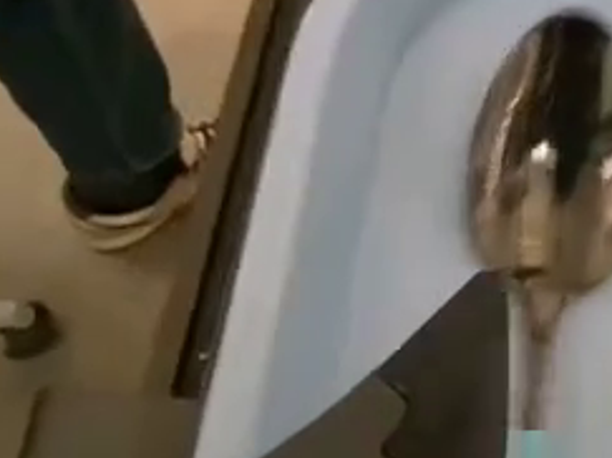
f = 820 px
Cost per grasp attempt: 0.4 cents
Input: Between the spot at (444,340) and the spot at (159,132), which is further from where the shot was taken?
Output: The spot at (159,132)
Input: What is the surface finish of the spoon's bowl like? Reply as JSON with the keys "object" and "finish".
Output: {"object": "spoon", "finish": "shiny and reflective"}
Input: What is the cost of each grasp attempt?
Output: Each grasp attempt costs 0.4 cents.
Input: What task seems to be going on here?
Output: The gripper seems to be picking up or placing a spoon in a pale tray or bin.
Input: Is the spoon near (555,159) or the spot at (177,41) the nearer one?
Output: The spoon near (555,159)
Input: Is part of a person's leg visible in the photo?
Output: Yes, at the upper left.
